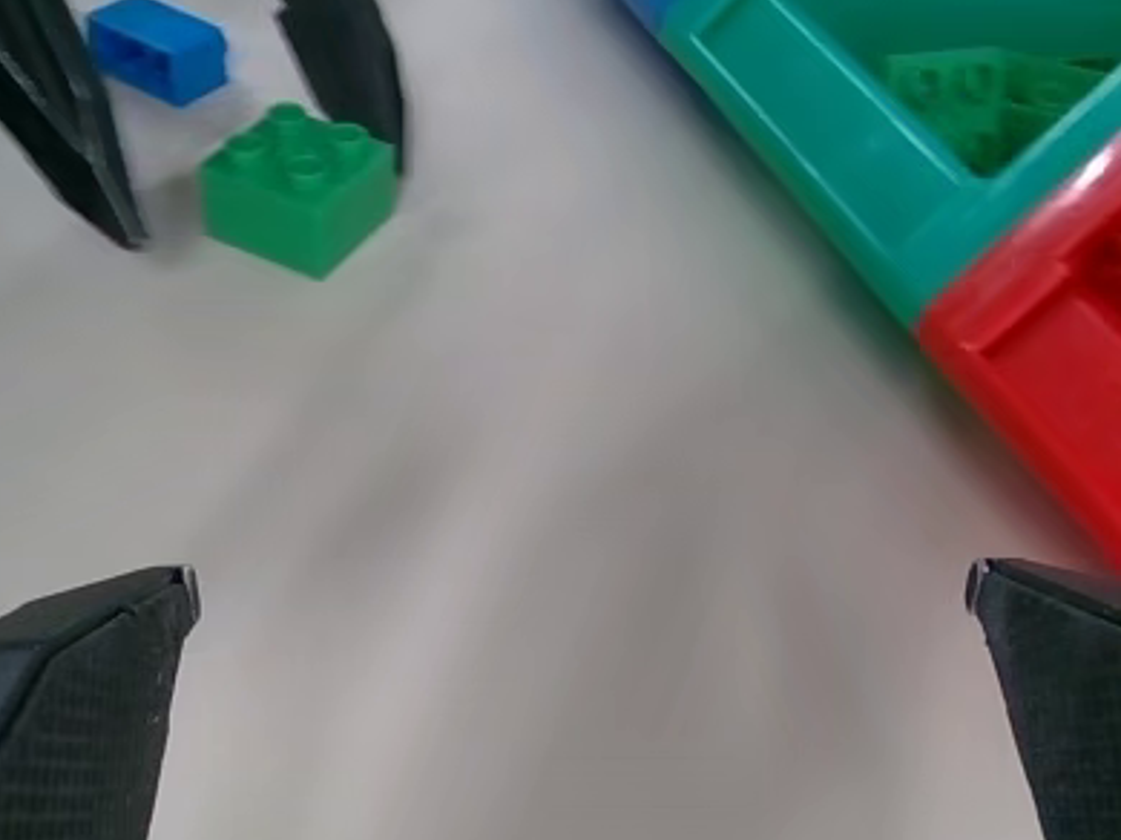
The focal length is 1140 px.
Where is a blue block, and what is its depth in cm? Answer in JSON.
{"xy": [159, 50], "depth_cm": 28.3}
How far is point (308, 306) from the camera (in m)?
0.26
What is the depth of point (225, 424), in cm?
23.0
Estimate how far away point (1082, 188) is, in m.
0.20
